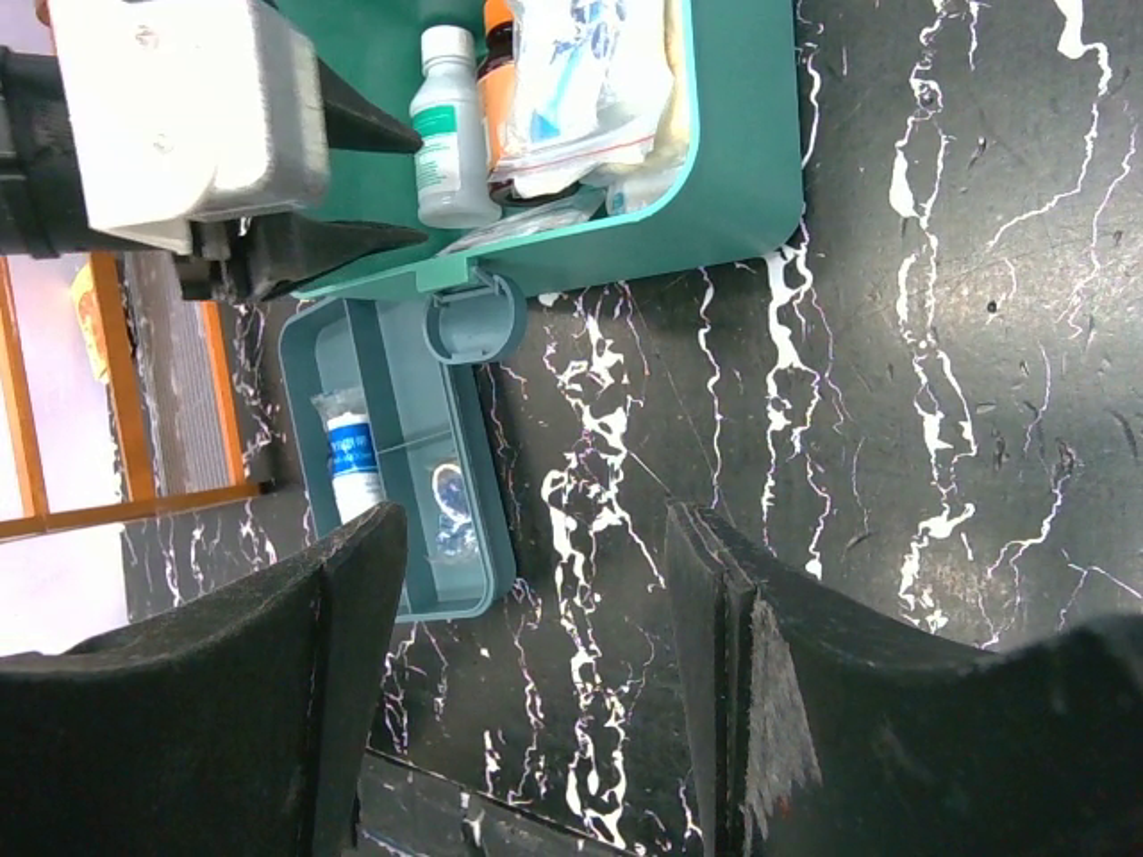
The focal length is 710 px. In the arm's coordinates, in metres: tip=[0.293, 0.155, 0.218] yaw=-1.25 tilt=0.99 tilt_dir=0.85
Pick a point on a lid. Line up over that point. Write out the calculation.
Lid: at (442, 43)
Going straight down, the gripper lands at: (821, 446)
Gap right in the picture ≈ -0.188 m
Gap up in the picture ≈ 0.208 m
Picture right, in the arm's axes = (cos(yaw), sin(yaw)) = (cos(-1.25), sin(-1.25)) = (0.315, -0.949)
Picture up, in the arm's axes = (-sin(yaw), cos(yaw)) = (0.949, 0.315)
Move = gap right × picture right + gap up × picture up = -0.188 × (0.315, -0.949) + 0.208 × (0.949, 0.315) = (0.138, 0.244) m
New position = tip + move = (0.293, 0.155) + (0.138, 0.244) = (0.431, 0.399) m
Distance to move = √(0.138² + 0.244²) = 0.280 m
Lined up before moving (within 0.02 m)? 0.280 ≥ 0.02, so no
